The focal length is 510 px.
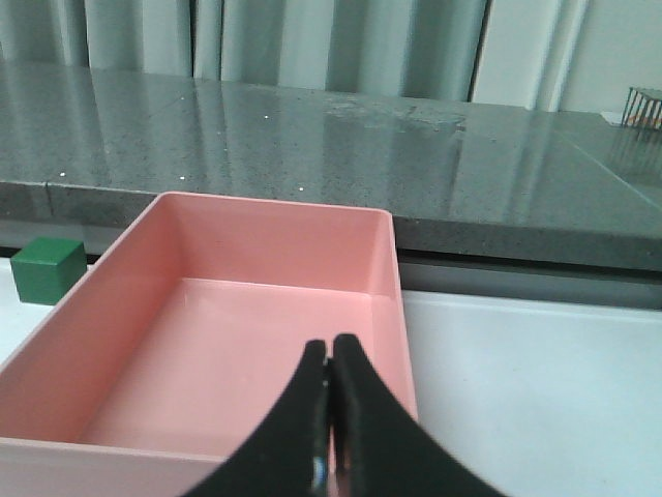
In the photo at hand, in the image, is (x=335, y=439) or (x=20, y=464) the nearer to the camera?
(x=335, y=439)

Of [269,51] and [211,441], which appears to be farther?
[269,51]

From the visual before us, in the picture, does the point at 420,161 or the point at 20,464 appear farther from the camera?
the point at 420,161

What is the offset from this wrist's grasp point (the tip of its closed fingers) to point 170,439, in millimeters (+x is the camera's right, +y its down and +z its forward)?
(-118, 116, 258)

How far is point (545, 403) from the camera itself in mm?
444

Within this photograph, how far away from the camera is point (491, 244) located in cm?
55.2

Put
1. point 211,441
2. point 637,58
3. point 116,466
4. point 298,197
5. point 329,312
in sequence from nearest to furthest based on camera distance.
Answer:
1. point 116,466
2. point 211,441
3. point 329,312
4. point 298,197
5. point 637,58

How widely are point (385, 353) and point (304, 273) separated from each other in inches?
6.89

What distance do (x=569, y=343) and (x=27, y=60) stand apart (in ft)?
4.031

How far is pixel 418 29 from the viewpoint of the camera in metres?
1.099

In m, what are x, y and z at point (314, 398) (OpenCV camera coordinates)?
(-0.002, 0.027, 0.086)

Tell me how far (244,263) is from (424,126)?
0.493m

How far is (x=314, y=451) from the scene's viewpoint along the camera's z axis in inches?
2.78

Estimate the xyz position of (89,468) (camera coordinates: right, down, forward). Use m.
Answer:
(-0.118, 0.115, 0.255)

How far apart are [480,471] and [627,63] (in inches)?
40.92

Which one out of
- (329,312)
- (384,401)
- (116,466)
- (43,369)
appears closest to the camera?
(384,401)

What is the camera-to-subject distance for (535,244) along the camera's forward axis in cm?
55.0

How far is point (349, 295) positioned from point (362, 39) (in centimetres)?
76.7

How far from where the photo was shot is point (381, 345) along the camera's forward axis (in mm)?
436

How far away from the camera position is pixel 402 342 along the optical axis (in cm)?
34.1

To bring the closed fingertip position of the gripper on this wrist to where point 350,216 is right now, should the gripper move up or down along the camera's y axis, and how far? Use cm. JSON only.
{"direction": "up", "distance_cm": 5.2}

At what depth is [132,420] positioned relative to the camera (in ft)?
1.272

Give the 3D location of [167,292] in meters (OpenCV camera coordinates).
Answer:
(-0.167, 0.058, 0.533)

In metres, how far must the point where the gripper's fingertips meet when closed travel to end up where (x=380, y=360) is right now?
0.324

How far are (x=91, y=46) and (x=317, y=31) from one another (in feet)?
1.608

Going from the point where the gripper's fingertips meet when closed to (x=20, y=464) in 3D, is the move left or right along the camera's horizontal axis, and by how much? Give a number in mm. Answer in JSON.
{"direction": "left", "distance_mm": 157}

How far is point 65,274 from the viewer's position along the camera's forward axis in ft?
1.680
